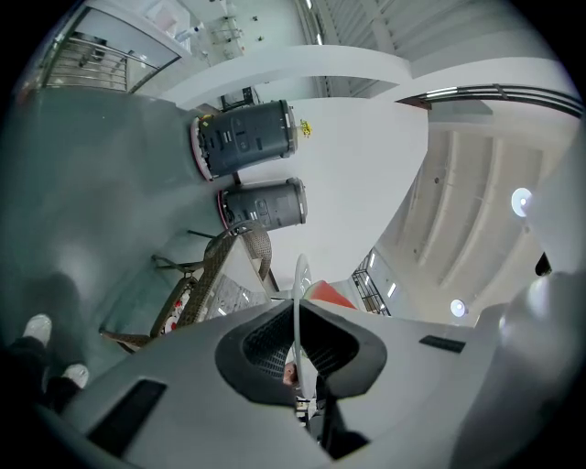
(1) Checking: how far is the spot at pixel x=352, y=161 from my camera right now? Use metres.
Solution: It's 1.875 m away.
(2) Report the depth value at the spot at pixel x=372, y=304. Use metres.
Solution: I'd say 4.653 m.
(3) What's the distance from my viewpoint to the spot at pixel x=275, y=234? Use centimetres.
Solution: Looks like 254.0 cm.
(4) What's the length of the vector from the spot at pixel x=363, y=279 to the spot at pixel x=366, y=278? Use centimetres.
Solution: I'd say 18.4 cm.
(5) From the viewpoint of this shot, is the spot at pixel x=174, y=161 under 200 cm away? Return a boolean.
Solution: True
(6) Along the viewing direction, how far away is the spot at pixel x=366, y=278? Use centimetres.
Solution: Estimated at 560.5 cm.
